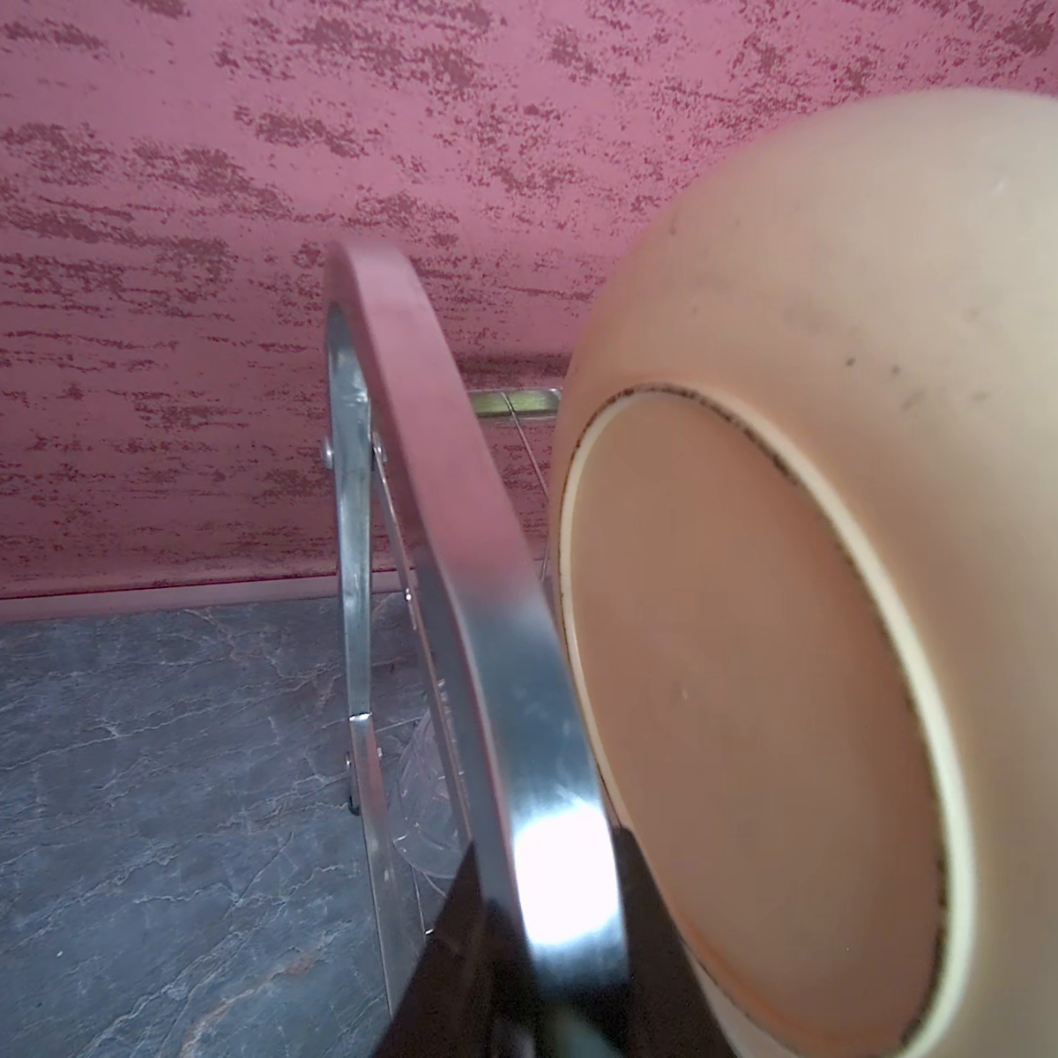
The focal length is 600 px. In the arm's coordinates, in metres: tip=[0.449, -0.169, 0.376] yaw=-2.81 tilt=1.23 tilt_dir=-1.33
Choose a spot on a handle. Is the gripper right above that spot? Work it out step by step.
Handle: at (435, 512)
Spot straight below the gripper: (545, 869)
Offset right in the picture: about -0.026 m
Offset up in the picture: about 0.026 m
Picture right, in the arm's axes = (cos(yaw), sin(yaw)) = (cos(-2.81), sin(-2.81)) = (-0.946, -0.326)
Picture up, in the arm's axes = (-sin(yaw), cos(yaw)) = (0.326, -0.946)
Move = offset right * picture right + offset up * picture up = -0.026 * (-0.946, -0.326) + 0.026 * (0.326, -0.946) = (0.033, -0.016) m
Goal = tip + move = (0.449, -0.169) + (0.033, -0.016) = (0.482, -0.185) m
Length of the move = sqrt(0.033^2 + (-0.016)^2) = 0.037 m
Lined up (within 0.02 m)? 0.037 >= 0.02, so no
